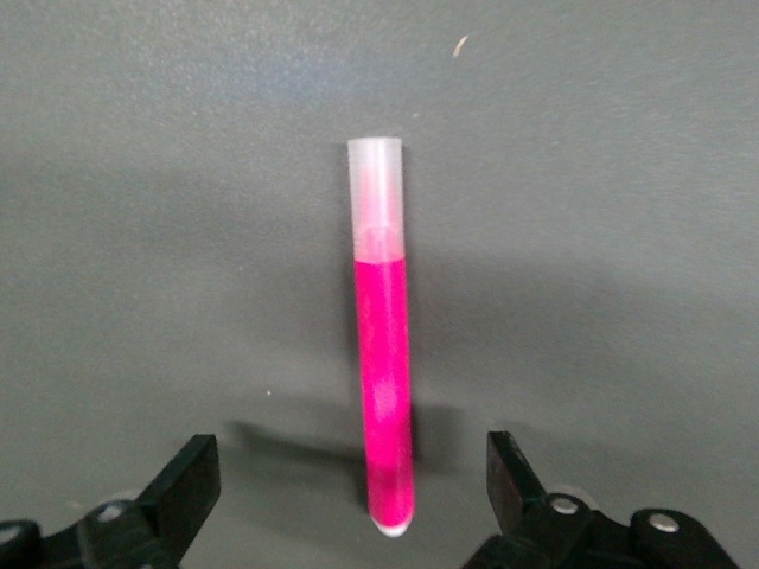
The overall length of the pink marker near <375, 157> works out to 134 millimeters.
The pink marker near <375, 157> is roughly 15 millimeters across.
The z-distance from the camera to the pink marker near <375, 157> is 137 millimeters.
